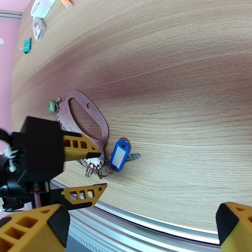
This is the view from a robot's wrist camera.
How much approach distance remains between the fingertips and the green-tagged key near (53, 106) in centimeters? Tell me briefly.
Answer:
Something like 24.5 cm.
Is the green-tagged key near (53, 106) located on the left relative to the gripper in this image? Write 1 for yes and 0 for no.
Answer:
1
